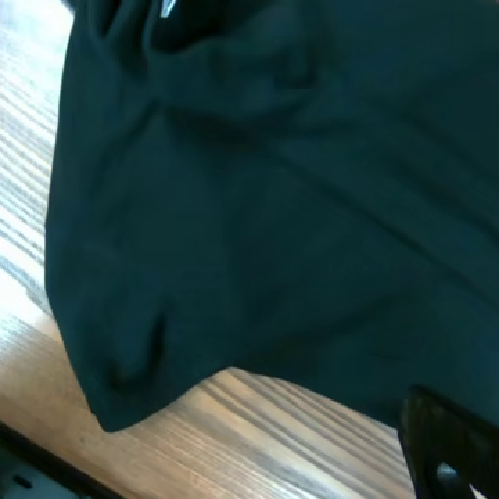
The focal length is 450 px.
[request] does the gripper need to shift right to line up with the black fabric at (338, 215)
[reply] yes
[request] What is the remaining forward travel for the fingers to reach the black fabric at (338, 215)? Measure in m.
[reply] 0.21 m
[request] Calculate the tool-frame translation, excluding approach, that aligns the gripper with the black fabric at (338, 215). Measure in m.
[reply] 0.10 m to the right and 0.04 m down
